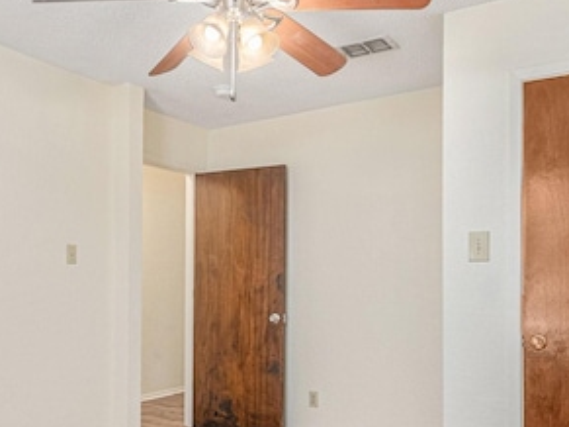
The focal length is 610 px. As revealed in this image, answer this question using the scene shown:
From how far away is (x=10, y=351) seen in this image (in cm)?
327

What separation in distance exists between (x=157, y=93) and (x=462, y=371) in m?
2.66

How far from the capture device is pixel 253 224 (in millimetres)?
4731

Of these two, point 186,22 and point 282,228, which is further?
point 282,228

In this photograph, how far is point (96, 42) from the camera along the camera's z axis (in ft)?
10.8

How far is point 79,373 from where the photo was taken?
366cm

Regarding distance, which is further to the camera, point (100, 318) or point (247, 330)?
point (247, 330)

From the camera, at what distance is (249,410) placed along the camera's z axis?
456 cm

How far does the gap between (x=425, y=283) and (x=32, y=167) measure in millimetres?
2537

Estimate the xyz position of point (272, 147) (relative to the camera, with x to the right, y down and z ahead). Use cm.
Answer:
(-10, -50, 485)

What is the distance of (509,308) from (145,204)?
4.37 meters

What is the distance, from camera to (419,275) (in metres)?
4.07

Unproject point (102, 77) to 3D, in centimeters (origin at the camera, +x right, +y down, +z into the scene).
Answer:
(-114, -84, 387)

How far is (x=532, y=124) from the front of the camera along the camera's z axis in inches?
109

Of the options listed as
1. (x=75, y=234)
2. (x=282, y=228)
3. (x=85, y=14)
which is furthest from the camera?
(x=282, y=228)

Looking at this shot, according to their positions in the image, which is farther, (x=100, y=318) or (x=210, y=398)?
(x=210, y=398)

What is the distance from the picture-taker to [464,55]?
2953 millimetres

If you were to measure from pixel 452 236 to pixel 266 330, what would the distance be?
2.08 m

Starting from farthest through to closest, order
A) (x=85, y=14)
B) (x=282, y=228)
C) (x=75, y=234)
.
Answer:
(x=282, y=228), (x=75, y=234), (x=85, y=14)

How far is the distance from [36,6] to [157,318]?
384cm

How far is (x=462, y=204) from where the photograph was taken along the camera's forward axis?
288 cm

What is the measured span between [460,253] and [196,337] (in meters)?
2.73

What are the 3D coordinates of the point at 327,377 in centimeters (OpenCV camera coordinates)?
(31, 120, 439)
